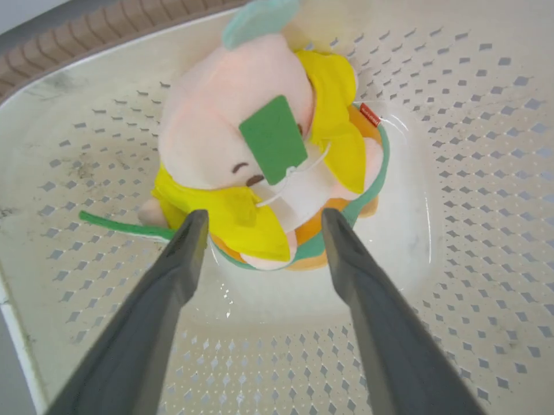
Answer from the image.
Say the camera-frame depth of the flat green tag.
0.111 metres
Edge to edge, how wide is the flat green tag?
0.021 metres
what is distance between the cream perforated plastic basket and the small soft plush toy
0.178 metres
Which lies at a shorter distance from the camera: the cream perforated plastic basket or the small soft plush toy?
the small soft plush toy
